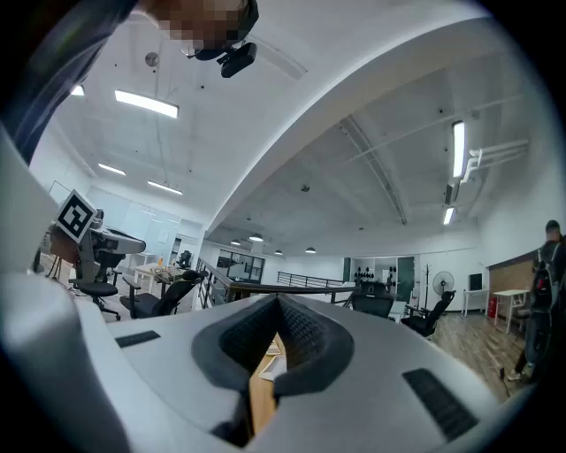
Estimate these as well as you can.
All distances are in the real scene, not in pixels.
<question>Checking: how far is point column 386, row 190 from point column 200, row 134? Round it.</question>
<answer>4.7 metres</answer>
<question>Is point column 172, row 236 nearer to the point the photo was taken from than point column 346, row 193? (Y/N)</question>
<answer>N</answer>
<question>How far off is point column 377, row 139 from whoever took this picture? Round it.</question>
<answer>1.8 metres</answer>
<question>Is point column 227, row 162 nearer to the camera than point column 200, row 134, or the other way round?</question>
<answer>point column 200, row 134</answer>
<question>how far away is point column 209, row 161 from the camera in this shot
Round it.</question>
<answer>3.1 metres</answer>
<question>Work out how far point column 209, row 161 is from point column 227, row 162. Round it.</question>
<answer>0.6 metres</answer>
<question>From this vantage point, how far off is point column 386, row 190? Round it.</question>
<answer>2.9 metres</answer>
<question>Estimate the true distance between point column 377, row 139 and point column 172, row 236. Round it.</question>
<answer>6.5 metres</answer>
